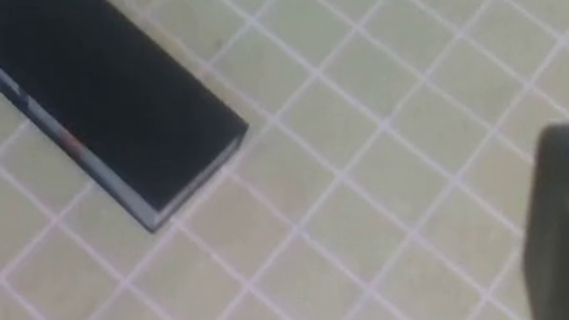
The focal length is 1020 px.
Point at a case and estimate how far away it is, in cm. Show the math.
Position in the image: (85, 71)
Edge pixels: (34, 122), (130, 19)
Size in the image = sqrt((130 - 34)^2 + (122 - 19)^2) = 141 px
Physical size: about 7.3 cm
Depth = focal length * physical size / size in the image = 1020 * 7.3 / 141 = 52.8 cm
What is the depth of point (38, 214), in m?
0.53
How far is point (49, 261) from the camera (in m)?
0.52
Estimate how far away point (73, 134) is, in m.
0.51
